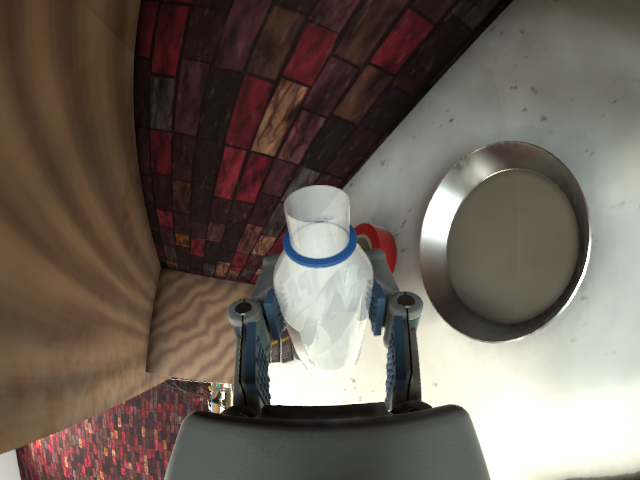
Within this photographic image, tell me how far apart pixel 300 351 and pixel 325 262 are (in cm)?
7.1

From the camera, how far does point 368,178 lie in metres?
0.273

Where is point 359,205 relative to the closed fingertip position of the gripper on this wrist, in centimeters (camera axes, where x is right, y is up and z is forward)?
(4.2, 6.2, 14.6)

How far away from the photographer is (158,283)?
0.524 m

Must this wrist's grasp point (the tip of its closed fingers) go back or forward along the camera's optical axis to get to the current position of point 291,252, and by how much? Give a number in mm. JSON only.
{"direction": "back", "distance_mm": 45}

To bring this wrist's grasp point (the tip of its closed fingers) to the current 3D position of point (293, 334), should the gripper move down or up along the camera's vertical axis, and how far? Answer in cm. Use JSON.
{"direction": "down", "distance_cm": 2.2}

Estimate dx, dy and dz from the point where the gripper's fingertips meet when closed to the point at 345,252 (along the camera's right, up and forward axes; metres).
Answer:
(0.006, 0.019, -0.047)

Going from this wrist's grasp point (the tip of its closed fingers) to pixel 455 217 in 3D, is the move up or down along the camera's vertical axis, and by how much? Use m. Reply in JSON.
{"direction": "up", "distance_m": 0.039}

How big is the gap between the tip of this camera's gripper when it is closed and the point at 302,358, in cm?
4.8

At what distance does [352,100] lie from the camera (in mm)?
216

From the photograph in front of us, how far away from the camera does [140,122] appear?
0.687ft

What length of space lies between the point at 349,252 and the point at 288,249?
0.022 m

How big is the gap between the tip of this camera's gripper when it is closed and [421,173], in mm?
130

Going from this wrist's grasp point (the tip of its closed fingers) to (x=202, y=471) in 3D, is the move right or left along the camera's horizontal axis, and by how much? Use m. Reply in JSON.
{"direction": "left", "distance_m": 0.027}

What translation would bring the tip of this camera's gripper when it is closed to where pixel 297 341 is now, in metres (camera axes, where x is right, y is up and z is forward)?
(-0.014, -0.027, -0.015)

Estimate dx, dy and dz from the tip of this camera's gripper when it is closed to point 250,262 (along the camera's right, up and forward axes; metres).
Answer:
(-0.153, -0.025, 0.397)

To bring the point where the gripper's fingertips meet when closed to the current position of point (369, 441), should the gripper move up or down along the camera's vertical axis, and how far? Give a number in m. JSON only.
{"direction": "down", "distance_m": 0.018}

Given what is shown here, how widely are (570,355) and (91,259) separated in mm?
359

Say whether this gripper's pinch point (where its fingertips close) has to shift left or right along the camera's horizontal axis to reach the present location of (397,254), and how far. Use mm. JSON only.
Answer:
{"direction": "right", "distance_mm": 63}

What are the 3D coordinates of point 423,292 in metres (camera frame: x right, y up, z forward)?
(0.076, -0.038, 0.172)
